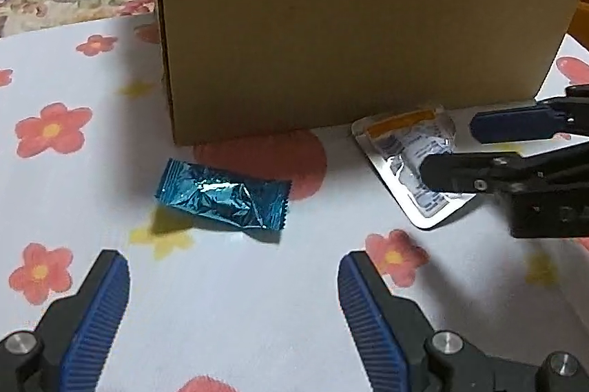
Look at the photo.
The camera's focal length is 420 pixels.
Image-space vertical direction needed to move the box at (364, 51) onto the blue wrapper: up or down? down
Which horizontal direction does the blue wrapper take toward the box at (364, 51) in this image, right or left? right
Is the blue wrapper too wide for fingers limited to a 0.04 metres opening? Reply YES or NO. NO
